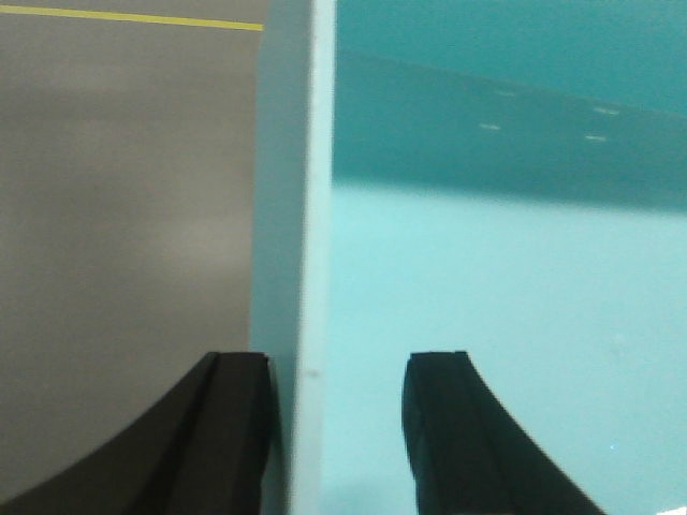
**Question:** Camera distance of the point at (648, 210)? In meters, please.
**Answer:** 0.243 m

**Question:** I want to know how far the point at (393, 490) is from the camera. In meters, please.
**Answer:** 0.197 m

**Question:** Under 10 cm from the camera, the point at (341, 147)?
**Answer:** no

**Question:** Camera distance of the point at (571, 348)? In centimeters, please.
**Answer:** 21.7 cm

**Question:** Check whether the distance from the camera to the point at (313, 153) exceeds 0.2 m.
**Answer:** no

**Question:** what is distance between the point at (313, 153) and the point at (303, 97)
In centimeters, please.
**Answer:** 1.6 cm

